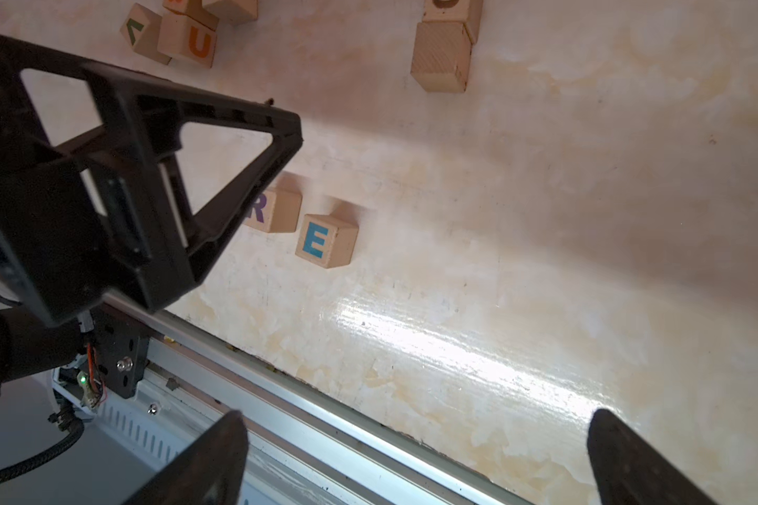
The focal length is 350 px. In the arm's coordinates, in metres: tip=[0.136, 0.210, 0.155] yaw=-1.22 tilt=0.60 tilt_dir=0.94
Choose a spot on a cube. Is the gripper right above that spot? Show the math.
Cube: at (325, 245)
Spot straight below the gripper: (492, 322)
Gap right in the picture ≈ -0.108 m
Gap up in the picture ≈ 0.047 m
Picture right, in the arm's axes = (cos(yaw), sin(yaw)) = (cos(-1.22), sin(-1.22)) = (0.344, -0.939)
Picture up, in the arm's axes = (-sin(yaw), cos(yaw)) = (0.939, 0.344)
Move = gap right × picture right + gap up × picture up = -0.108 × (0.344, -0.939) + 0.047 × (0.939, 0.344) = (0.007, 0.118) m
Goal = tip + move = (0.136, 0.210) + (0.007, 0.118) = (0.143, 0.328) m
Distance to move = √(0.007² + 0.118²) = 0.118 m
Lined up (within 0.02 m)? 0.118 ≥ 0.02, so no
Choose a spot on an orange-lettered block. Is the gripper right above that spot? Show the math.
Orange-lettered block: at (185, 37)
Spot straight below the gripper: (492, 322)
Gap right in the picture ≈ -0.245 m
Gap up in the picture ≈ 0.207 m
Picture right, in the arm's axes = (cos(yaw), sin(yaw)) = (cos(-1.22), sin(-1.22)) = (0.344, -0.939)
Picture up, in the arm's axes = (-sin(yaw), cos(yaw)) = (0.939, 0.344)
Move = gap right × picture right + gap up × picture up = -0.245 × (0.344, -0.939) + 0.207 × (0.939, 0.344) = (0.110, 0.301) m
Goal = tip + move = (0.136, 0.210) + (0.110, 0.301) = (0.246, 0.511) m
Distance to move = √(0.110² + 0.301²) = 0.320 m
Lined up (within 0.02 m)? 0.320 ≥ 0.02, so no
